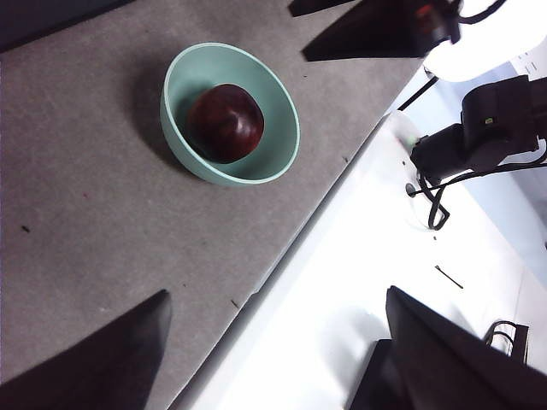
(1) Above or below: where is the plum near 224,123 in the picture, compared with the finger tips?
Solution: In the picture, the plum near 224,123 is above the finger tips.
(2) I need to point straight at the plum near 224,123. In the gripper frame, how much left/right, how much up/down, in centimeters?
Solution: The gripper should go 4.4 cm left and 2.6 cm up.
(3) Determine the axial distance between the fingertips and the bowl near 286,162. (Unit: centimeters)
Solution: Looks like 20.7 cm.
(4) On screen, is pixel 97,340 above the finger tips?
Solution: No.
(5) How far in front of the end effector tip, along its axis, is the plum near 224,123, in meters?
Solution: That'd be 0.196 m.
